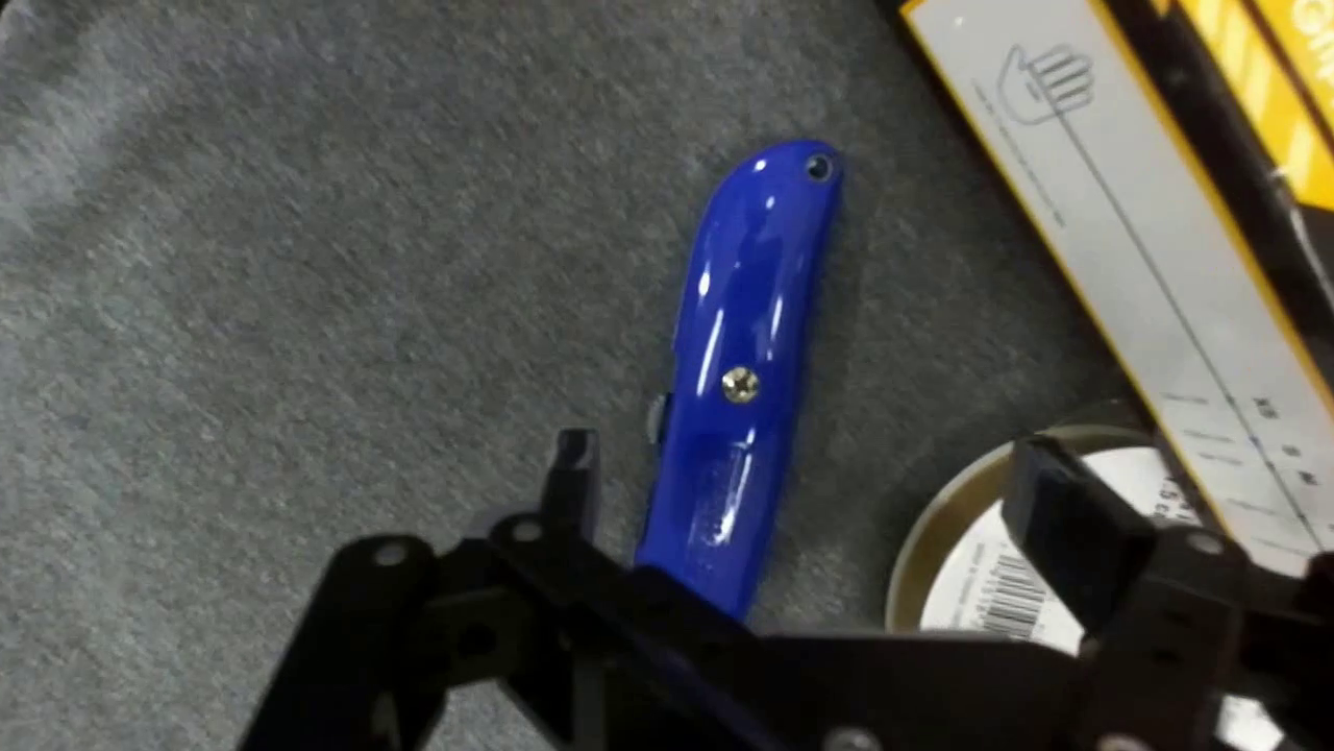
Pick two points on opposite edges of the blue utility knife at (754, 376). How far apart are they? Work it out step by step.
True size ≈ 3.1 cm
Edges: (674, 361), (801, 386)
Apparent size = √((801 - 674)² + (386 - 361)²) = 129 px
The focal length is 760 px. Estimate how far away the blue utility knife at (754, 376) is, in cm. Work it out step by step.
Distance = focal length × true size / apparent size = 760 × 3.1 / 129 = 18.3 cm
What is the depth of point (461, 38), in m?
0.175
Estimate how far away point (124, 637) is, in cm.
20.1
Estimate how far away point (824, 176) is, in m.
0.175
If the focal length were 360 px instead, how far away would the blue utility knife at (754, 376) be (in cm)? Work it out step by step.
Distance = focal length × true size / apparent size = 360 × 3.1 / 129 = 8.7 cm
